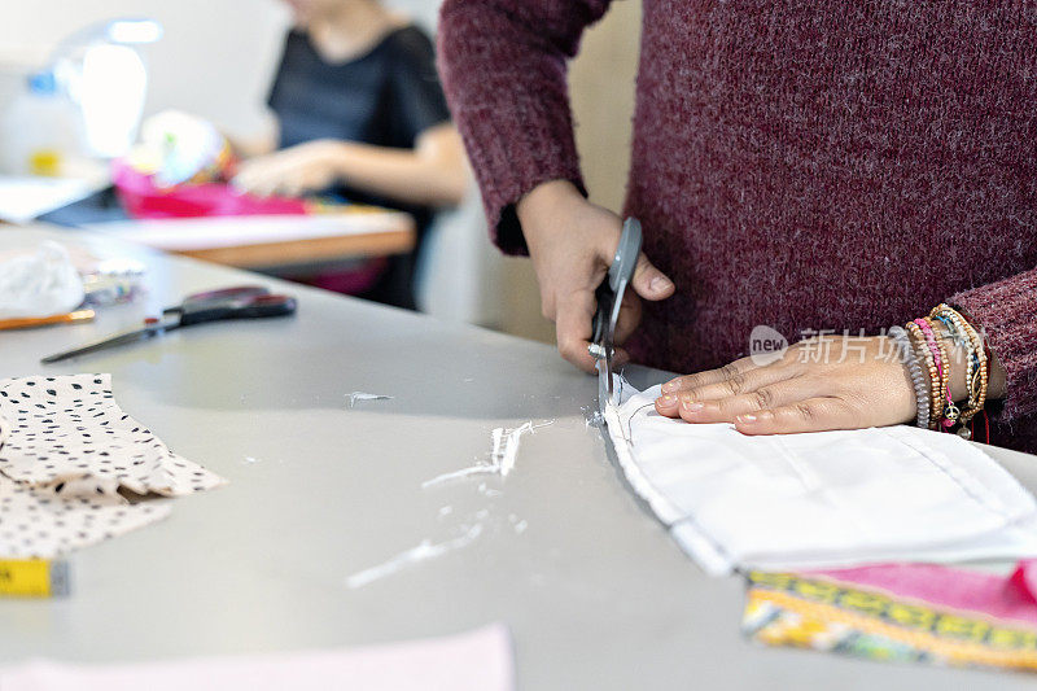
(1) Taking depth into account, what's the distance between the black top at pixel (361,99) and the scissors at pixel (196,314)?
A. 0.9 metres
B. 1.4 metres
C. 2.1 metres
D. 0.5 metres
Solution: B
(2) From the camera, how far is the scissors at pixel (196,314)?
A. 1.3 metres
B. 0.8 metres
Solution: A
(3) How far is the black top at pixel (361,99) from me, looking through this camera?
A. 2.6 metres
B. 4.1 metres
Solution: A
